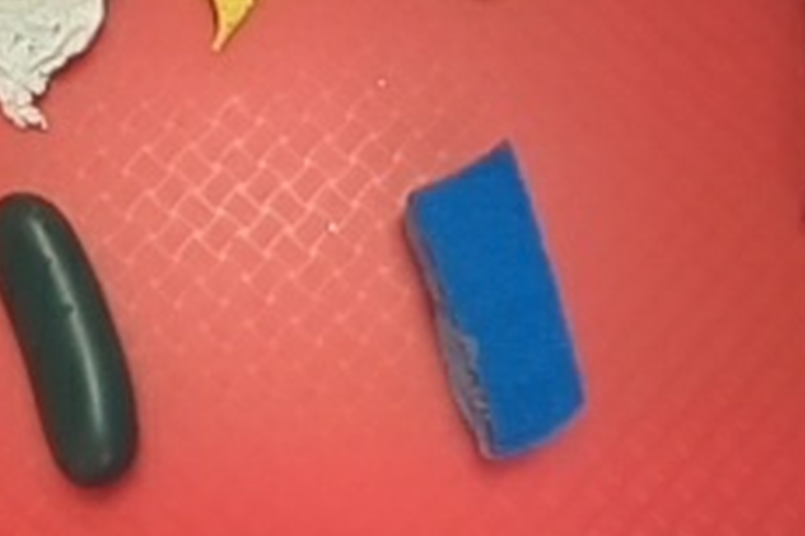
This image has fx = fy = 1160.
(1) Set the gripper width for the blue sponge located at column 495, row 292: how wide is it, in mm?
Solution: approximately 32 mm
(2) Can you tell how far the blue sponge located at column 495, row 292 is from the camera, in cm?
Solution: approximately 28.3 cm
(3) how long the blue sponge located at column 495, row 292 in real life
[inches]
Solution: approximately 2.8 in
